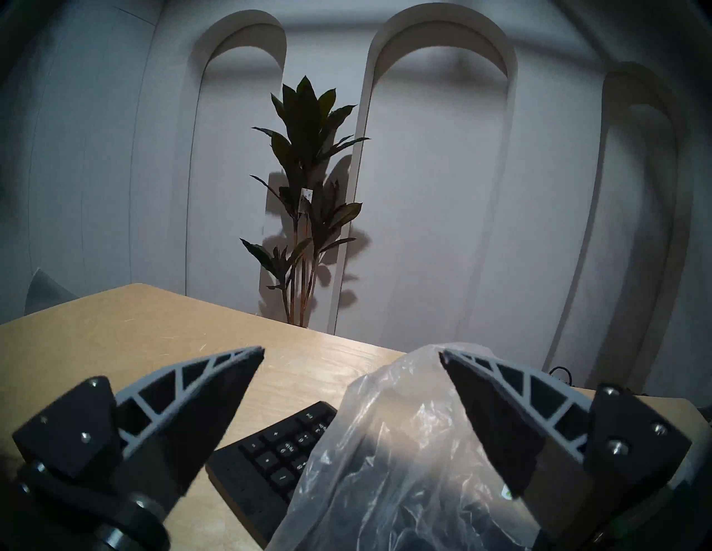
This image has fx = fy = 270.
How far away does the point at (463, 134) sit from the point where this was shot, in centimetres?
About 145.9 cm
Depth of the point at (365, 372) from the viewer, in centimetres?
About 37.6 cm
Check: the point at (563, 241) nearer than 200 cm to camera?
Yes
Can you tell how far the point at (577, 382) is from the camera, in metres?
About 1.541 m
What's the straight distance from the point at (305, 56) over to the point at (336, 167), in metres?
About 0.679 m
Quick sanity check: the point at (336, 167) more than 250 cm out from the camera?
No
